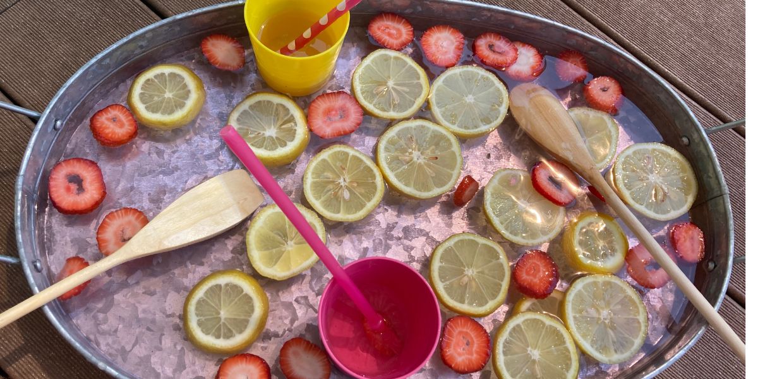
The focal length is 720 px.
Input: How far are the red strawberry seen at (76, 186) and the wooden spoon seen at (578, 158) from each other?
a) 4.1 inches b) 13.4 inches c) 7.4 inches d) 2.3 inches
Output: b) 13.4 inches
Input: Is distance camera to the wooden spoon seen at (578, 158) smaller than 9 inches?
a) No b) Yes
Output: a) No
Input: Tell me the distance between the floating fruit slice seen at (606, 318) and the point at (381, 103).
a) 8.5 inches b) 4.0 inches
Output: a) 8.5 inches
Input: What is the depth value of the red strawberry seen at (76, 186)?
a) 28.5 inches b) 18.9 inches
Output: b) 18.9 inches
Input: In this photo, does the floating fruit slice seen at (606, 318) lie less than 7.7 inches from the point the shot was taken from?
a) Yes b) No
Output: b) No
